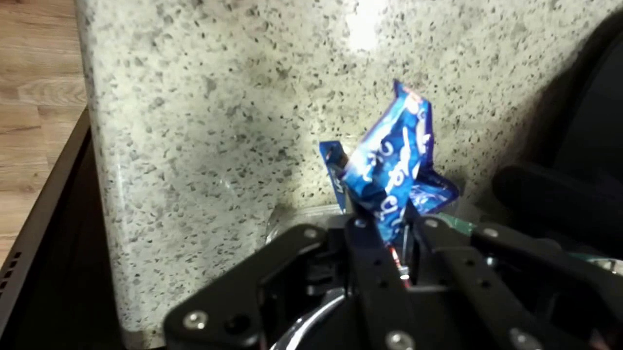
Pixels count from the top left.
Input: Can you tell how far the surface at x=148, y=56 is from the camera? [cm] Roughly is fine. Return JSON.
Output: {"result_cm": 17}
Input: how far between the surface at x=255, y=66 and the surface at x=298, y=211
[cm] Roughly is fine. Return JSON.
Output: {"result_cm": 10}
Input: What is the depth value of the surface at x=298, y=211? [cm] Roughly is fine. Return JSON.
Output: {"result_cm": 24}
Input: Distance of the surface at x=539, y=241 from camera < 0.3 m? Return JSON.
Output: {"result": true}
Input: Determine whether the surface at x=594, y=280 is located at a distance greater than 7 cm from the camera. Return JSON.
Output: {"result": true}
